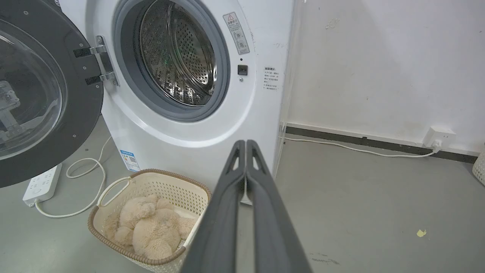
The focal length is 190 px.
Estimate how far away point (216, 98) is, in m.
0.475
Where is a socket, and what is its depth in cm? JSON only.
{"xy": [441, 134], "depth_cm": 77.8}
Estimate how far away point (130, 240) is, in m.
0.496
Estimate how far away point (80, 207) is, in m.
0.671
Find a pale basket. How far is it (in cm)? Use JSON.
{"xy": [187, 193], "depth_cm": 60.9}
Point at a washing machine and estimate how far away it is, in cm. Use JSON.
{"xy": [182, 63], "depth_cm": 74.4}
